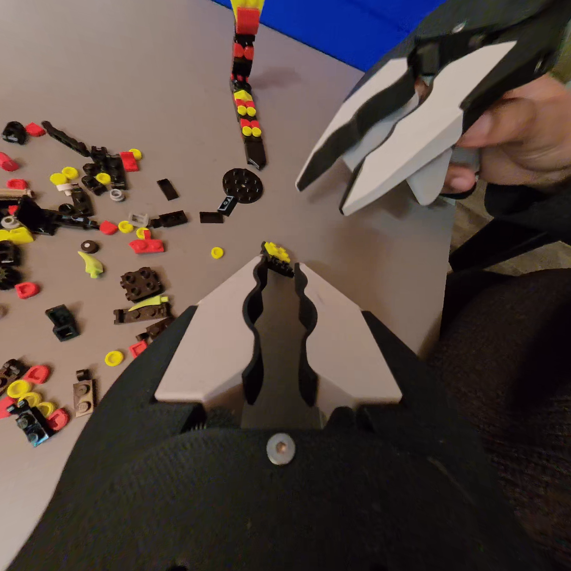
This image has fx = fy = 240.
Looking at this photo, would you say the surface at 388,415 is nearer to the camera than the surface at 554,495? yes
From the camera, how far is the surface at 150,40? 8.6 in
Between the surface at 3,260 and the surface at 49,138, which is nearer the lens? the surface at 3,260
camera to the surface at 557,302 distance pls 7.0 in
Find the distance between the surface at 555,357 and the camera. 5.8 in
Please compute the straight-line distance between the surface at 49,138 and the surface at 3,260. 3.6 in
